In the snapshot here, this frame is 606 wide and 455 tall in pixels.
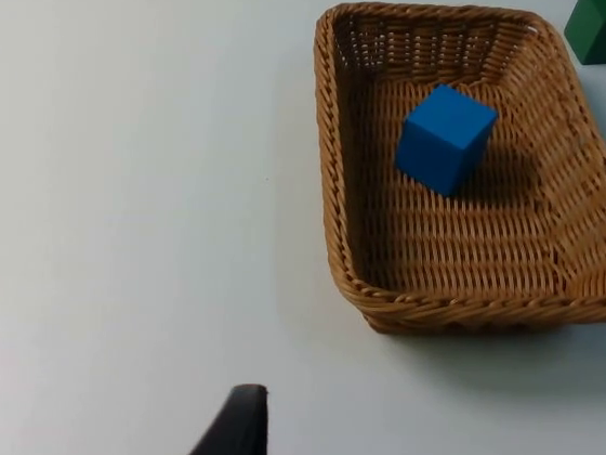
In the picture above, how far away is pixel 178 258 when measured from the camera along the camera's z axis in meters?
0.473

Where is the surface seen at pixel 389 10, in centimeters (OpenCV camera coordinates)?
(7.2, -18.1, 56.0)

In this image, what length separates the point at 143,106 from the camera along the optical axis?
0.566 meters

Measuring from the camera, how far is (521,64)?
22.51 inches

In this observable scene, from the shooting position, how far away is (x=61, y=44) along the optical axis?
0.607 meters

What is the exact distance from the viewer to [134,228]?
487 mm

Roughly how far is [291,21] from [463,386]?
1.285ft

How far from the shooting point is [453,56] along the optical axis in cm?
58.3

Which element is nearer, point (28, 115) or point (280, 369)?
point (280, 369)

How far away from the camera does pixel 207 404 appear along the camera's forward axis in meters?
0.408

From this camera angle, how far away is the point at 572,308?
38.4 cm

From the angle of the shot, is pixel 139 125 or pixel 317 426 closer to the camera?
pixel 317 426

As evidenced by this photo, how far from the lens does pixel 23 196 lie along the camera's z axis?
499 mm

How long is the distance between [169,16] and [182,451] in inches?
16.58

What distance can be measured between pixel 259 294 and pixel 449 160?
166 mm

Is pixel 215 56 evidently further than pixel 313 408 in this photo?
Yes

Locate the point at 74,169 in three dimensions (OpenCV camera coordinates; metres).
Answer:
(-0.178, -0.045, 0.518)

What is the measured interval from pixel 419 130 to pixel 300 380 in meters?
0.197

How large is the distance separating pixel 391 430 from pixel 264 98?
307 millimetres

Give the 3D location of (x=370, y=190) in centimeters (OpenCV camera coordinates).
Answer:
(5.2, -2.9, 51.0)

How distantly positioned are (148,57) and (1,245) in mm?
225
